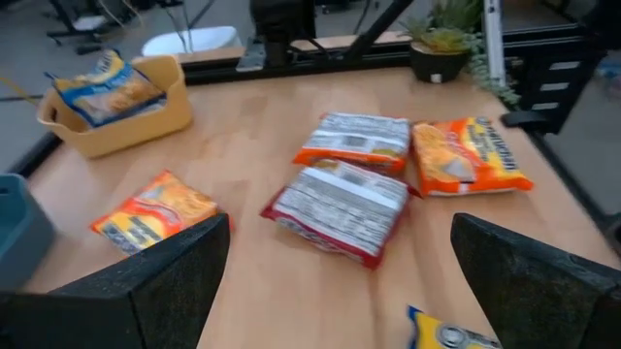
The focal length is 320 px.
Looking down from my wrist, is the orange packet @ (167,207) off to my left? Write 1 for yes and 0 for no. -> 1
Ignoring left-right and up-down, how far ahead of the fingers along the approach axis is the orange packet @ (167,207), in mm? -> 218
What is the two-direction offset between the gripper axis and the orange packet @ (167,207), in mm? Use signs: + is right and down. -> -173, 95
